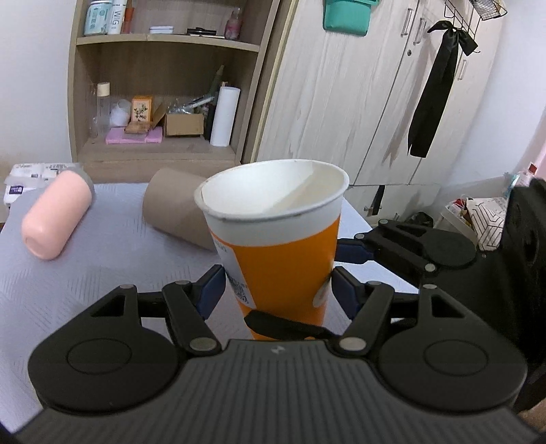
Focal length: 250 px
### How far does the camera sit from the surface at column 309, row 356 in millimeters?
56

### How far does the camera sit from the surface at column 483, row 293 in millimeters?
106

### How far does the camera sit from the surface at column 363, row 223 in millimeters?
431

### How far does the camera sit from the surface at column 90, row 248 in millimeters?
236

